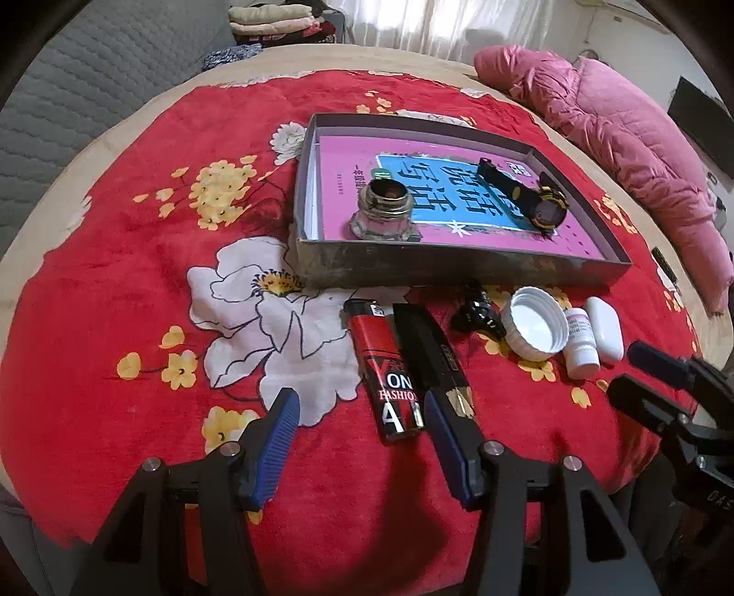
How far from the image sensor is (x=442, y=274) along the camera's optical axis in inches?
6.57

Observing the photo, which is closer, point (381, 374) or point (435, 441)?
point (435, 441)

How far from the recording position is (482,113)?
1.378 feet

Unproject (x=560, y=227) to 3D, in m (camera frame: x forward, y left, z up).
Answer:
(0.229, -0.204, 0.097)

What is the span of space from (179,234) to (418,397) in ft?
0.666

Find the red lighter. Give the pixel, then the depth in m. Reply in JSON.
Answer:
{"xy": [388, 372], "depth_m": 0.136}

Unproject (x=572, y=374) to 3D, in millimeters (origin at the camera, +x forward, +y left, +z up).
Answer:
(147, -138, -36)

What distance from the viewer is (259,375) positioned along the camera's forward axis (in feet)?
0.430

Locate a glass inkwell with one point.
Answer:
(386, 209)

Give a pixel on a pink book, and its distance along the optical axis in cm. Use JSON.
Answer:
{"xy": [349, 156], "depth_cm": 24.4}

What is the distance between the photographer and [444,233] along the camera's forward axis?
196mm

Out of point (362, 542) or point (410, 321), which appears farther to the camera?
point (410, 321)

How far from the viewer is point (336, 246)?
141mm

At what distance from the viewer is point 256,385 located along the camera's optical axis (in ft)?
0.420

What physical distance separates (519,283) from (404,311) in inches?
3.86

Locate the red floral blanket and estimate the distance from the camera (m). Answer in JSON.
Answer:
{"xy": [138, 284], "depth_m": 0.143}

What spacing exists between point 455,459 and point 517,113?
0.745 meters

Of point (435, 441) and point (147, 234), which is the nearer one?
point (435, 441)

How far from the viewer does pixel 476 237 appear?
19.8 centimetres

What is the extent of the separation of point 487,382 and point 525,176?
0.289 m

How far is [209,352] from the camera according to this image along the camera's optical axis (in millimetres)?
133

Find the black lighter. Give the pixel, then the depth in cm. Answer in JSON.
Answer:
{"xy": [434, 358], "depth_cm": 13.8}

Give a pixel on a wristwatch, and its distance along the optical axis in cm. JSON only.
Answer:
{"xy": [537, 202], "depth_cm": 19.6}
